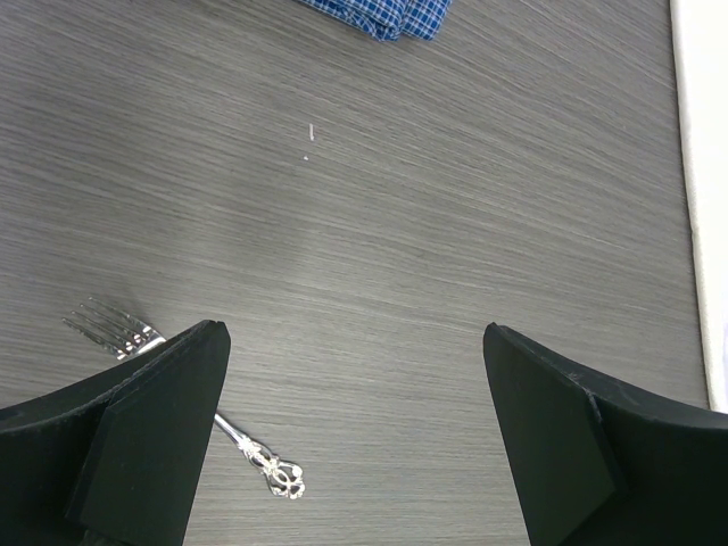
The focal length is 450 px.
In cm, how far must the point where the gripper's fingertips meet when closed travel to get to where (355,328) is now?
18.3

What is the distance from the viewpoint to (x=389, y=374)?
0.35 meters

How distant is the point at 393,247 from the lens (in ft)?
1.09

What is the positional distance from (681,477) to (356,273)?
10.73 inches

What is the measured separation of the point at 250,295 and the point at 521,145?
9.67 inches

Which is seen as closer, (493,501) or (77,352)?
(77,352)

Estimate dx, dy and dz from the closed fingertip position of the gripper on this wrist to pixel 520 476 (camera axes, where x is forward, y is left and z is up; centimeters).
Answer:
(-3.3, -4.4, -3.5)

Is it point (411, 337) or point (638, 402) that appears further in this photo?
point (411, 337)

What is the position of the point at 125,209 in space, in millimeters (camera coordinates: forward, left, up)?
(265, 143, 39)

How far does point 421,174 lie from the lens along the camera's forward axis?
33.4 cm

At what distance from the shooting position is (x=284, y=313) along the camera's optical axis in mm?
310

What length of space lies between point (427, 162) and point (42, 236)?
0.827 ft

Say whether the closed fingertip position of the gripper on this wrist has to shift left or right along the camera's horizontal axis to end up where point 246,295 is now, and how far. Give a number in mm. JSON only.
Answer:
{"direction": "left", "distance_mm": 76}

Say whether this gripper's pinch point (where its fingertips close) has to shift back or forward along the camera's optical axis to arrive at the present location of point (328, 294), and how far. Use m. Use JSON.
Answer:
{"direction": "forward", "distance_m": 0.170}

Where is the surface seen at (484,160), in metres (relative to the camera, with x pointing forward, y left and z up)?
(0.352, -0.094, 0.091)

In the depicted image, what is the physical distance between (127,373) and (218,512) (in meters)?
0.27

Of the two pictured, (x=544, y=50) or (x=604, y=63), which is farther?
(x=604, y=63)

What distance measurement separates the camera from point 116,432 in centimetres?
8.1

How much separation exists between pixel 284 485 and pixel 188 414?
0.794 feet

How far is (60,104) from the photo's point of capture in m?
0.25

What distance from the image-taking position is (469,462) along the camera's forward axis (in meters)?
0.39

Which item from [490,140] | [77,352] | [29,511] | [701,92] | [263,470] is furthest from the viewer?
[701,92]

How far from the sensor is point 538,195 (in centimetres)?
37.7

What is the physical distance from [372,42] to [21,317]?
0.28 m

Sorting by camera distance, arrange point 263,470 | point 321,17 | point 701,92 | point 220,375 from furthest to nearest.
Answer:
1. point 701,92
2. point 263,470
3. point 321,17
4. point 220,375

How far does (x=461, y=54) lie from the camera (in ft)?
1.09

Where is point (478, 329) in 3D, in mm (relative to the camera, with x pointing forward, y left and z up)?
(372, -94, -45)
